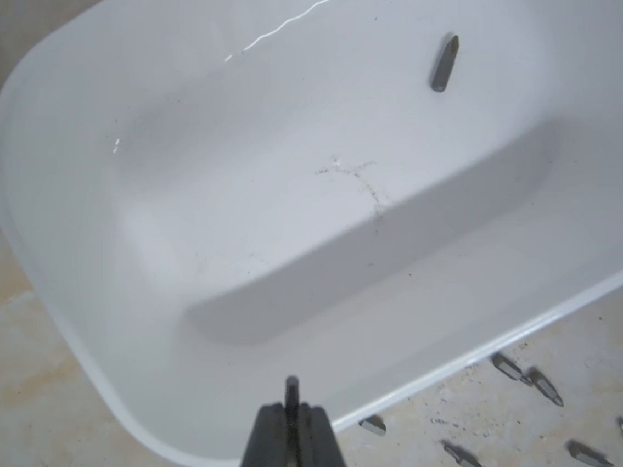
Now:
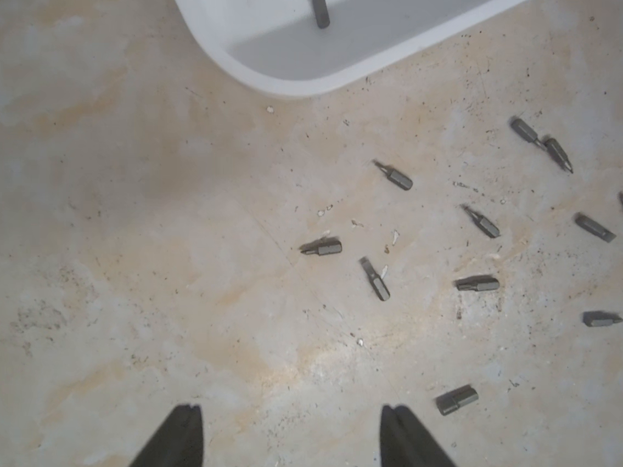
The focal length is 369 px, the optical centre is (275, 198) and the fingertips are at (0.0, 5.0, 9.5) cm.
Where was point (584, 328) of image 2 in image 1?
out of view
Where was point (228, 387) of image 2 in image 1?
out of view
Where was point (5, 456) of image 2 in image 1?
out of view
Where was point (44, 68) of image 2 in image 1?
[3, 342]
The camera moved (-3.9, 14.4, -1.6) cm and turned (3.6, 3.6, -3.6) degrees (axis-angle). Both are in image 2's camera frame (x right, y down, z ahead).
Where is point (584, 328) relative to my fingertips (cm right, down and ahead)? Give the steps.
In image 1: out of view, so can't triangulate
Depth ≈ 23.2 cm
Right of the camera ≈ 19.4 cm
Down from the camera ≈ 7.6 cm
Offset = (right, down, depth) - fingertips = (19.4, 7.6, 23.2) - (0.0, 5.0, 9.5) = (19.4, 2.6, 13.7) cm
Between the fingers? no
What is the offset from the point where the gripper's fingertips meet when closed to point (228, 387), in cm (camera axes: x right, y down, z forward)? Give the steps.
In image 1: out of view, so can't triangulate
Depth ≈ 22.2 cm
Right of the camera ≈ -2.8 cm
Down from the camera ≈ 10.6 cm
Offset = (right, down, depth) - fingertips = (-2.8, 10.6, 22.2) - (0.0, 5.0, 9.5) = (-2.8, 5.6, 12.7) cm
Between the fingers? no
